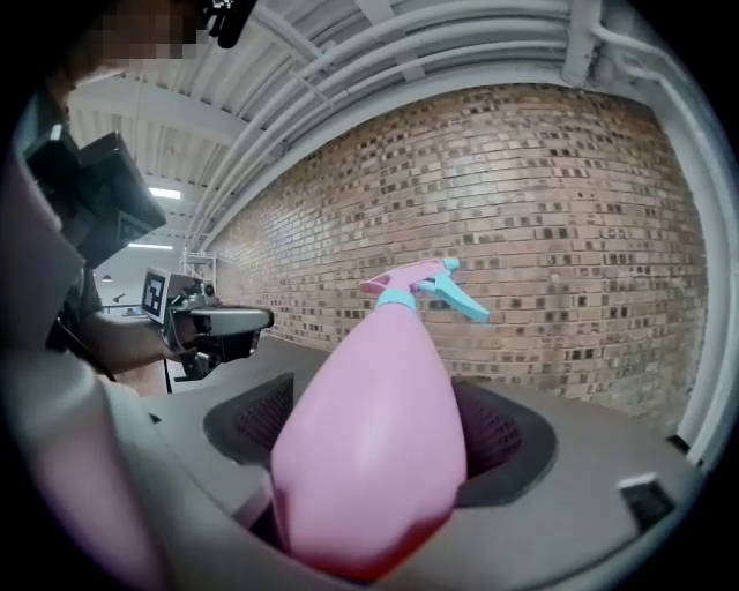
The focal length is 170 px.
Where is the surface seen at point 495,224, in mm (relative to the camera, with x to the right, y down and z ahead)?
(576, -305, 664)

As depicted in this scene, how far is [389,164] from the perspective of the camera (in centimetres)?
91.2

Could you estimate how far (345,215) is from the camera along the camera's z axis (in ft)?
3.551

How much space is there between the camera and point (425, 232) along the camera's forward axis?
0.833 m

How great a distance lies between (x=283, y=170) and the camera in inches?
58.41

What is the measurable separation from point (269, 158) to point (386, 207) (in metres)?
1.725

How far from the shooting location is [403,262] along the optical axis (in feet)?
2.948

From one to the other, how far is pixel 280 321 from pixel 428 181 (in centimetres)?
160.8

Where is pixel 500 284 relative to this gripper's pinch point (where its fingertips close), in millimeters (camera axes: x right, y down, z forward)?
(589, -82, 562)

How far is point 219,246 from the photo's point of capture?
2651 millimetres

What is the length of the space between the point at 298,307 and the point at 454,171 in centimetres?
140.5

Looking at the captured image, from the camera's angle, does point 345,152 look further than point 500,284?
Yes

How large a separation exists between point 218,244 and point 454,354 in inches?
161.34

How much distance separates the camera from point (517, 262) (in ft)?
2.049

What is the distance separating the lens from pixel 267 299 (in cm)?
162.1

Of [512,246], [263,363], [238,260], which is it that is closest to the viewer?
[512,246]

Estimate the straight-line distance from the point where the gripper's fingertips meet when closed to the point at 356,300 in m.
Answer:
0.954

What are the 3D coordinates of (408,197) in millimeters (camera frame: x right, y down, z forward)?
(208, -508, 869)

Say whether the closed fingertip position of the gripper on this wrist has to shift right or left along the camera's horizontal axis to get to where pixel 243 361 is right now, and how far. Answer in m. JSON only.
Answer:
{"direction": "left", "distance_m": 0.736}

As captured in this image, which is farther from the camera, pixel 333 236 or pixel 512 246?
pixel 333 236

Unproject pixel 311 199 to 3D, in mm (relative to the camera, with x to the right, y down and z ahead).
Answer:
(-470, -735, 1254)

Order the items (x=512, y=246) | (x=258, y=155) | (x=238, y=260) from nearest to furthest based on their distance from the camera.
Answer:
(x=512, y=246) → (x=258, y=155) → (x=238, y=260)

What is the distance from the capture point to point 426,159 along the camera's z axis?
801 mm

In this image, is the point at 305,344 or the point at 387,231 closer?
the point at 387,231

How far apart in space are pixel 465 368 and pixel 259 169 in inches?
126.00

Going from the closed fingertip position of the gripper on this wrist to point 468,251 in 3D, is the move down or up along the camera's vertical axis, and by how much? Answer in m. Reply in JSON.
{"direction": "up", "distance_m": 0.239}

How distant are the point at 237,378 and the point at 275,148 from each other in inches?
91.14
